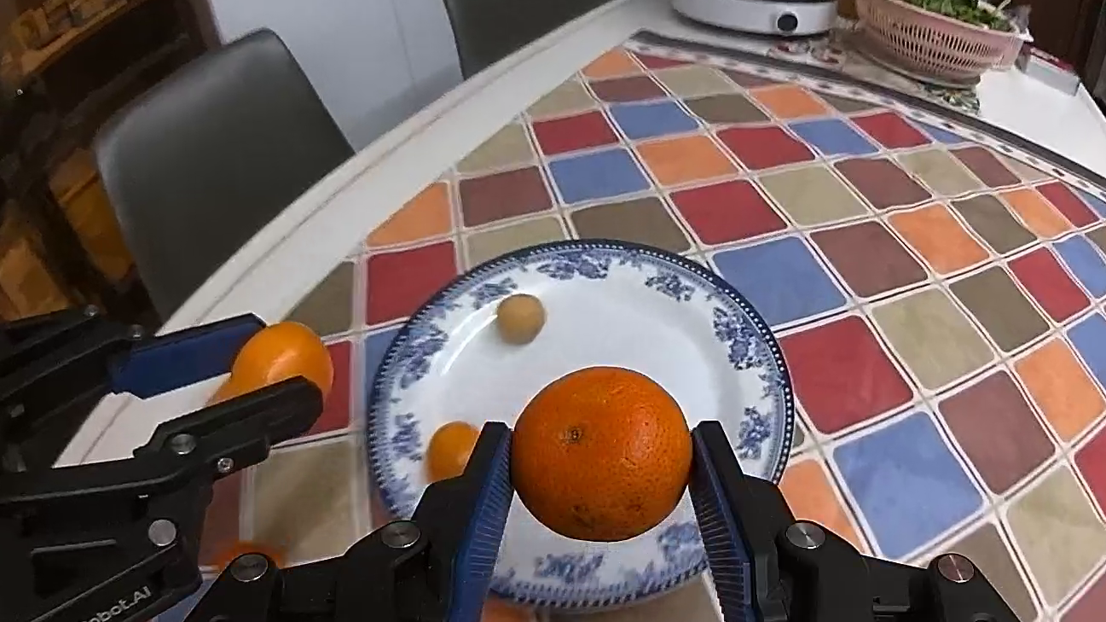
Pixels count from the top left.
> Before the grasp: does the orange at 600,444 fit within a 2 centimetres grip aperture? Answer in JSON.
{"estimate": false}
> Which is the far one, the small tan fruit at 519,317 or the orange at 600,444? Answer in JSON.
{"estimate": "small tan fruit"}
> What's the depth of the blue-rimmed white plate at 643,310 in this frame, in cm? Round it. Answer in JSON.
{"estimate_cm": 31}
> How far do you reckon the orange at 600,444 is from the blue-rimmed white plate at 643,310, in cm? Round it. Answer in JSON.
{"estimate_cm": 21}
